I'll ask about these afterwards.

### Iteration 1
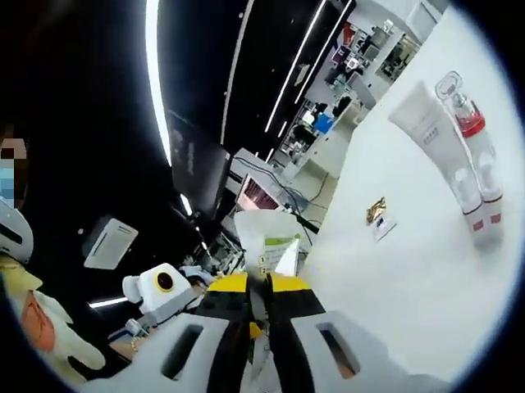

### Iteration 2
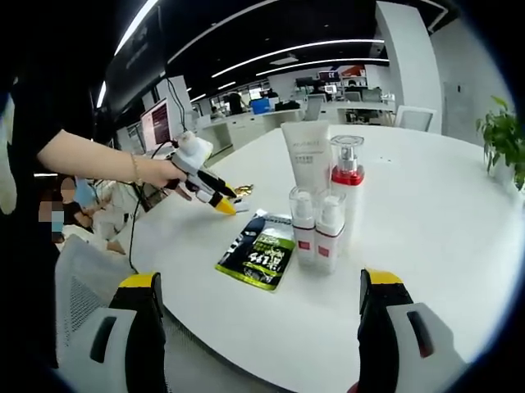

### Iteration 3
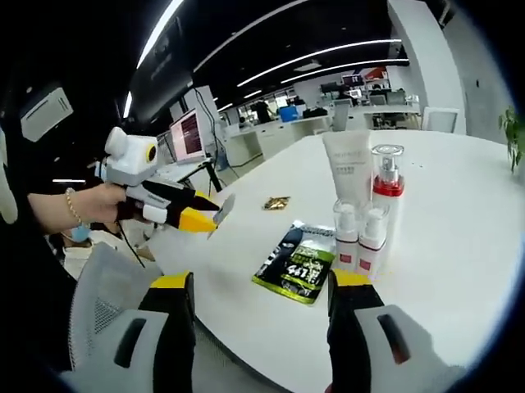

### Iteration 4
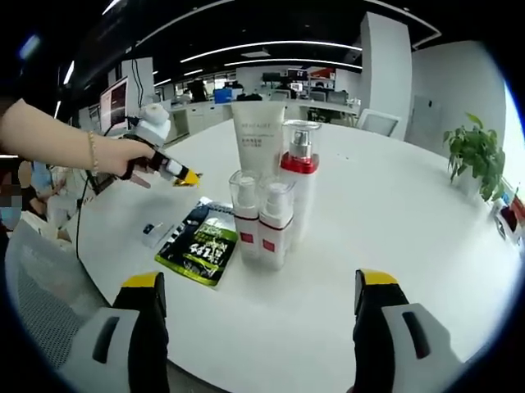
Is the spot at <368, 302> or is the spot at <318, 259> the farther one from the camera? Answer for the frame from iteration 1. spot at <318, 259>
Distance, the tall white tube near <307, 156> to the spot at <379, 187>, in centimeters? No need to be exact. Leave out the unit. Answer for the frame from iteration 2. 27
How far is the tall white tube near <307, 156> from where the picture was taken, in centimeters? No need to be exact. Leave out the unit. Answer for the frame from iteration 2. 20
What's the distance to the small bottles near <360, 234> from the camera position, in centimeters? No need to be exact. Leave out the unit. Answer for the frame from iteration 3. 16
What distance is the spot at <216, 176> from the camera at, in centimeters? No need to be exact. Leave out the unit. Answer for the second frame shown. 43
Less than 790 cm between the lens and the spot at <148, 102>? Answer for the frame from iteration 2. yes
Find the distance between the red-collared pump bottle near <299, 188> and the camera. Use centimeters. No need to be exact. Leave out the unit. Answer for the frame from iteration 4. 18
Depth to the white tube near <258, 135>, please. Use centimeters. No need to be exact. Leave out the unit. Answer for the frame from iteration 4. 18
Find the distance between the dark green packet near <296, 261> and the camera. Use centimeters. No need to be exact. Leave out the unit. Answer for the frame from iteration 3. 27
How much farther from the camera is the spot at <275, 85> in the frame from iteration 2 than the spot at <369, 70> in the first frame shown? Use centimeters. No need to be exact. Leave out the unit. 338
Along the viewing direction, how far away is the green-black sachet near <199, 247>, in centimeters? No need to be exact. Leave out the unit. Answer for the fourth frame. 24
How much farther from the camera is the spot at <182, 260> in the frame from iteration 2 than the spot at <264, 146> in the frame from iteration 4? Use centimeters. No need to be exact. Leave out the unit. 12
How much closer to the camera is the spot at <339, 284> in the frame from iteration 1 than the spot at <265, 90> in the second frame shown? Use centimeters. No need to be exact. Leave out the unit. 486
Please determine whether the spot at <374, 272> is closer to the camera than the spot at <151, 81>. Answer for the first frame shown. yes
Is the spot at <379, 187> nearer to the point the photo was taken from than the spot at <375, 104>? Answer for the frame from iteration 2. yes
